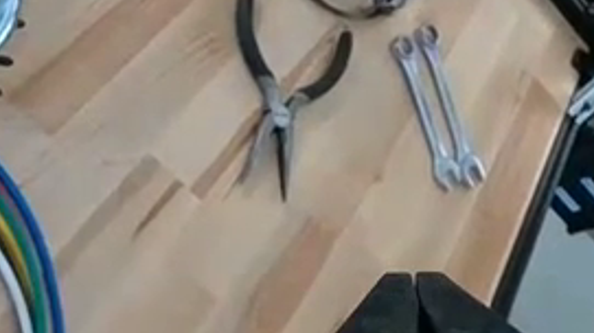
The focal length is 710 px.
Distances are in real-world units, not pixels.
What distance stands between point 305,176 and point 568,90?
1.162 ft

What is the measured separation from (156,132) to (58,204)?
75mm

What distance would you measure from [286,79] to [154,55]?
9.6 cm

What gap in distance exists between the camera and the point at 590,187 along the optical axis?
85.4cm

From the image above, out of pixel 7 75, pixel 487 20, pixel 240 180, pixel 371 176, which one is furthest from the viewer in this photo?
pixel 487 20

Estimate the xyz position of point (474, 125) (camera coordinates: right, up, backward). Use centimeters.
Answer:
(15.4, 3.5, -60.3)

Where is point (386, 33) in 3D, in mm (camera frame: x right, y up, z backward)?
(74, 108, -578)

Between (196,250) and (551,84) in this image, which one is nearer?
(196,250)

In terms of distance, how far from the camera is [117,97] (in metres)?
0.430

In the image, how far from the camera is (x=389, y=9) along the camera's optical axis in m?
0.583

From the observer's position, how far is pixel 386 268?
503 millimetres

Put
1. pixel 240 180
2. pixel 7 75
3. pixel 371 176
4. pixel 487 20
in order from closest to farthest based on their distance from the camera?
pixel 7 75
pixel 240 180
pixel 371 176
pixel 487 20

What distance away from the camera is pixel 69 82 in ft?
1.368

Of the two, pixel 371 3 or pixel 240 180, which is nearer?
pixel 240 180

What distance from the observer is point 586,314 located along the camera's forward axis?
183.8cm

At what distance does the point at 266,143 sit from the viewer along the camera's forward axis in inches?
18.87

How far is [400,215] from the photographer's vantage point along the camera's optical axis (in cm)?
52.5

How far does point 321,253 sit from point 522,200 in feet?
0.745

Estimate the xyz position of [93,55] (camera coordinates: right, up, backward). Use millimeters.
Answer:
(-119, 65, -430)

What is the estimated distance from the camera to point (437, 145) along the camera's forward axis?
1.870ft

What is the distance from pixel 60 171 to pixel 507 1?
475 mm

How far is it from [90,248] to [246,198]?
4.12 inches

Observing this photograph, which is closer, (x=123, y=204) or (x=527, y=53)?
(x=123, y=204)
